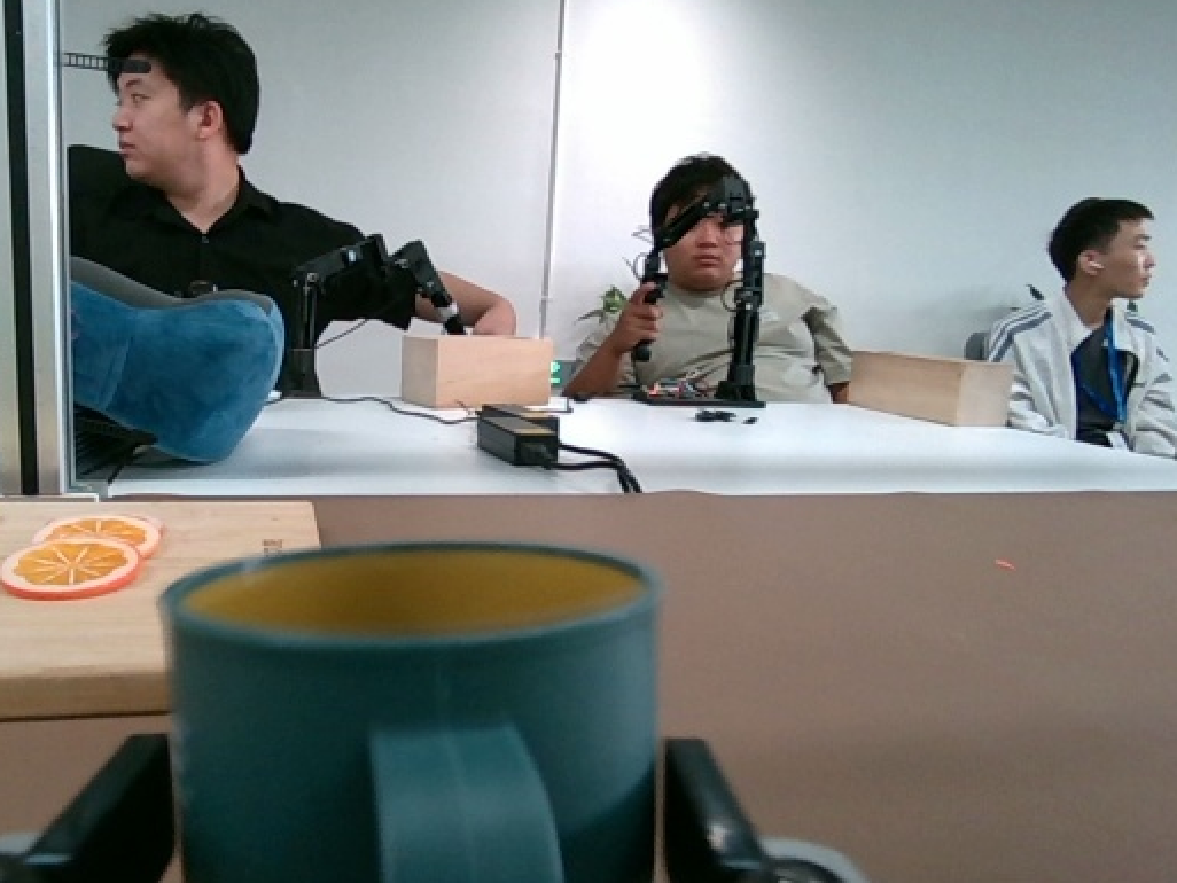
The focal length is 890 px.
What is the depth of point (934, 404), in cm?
132.3
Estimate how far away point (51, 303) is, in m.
0.541
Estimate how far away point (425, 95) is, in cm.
303.7
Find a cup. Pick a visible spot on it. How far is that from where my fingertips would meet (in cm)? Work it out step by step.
Where the fingertips would meet: pixel (417, 793), depth ≈ 16.4 cm
Cup: pixel (411, 771), depth ≈ 10.3 cm
Forward = object depth - fingertip depth = 10.3 - 16.4 = -6.1 cm
Right of the fingertips ≈ 0.3 cm
Down from the fingertips ≈ -2.6 cm
Distance = sqrt(forward^2 + right^2 + down^2) = sqrt((-6.1)^2 + 0.3^2 + (-2.6)^2) = 6.6 cm
